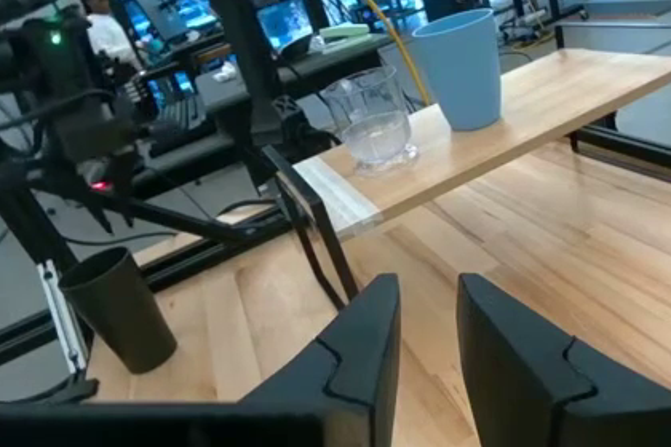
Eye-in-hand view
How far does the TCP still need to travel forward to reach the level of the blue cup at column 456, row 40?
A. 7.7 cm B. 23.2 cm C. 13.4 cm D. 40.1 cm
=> D.
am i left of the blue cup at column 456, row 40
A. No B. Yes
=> B.
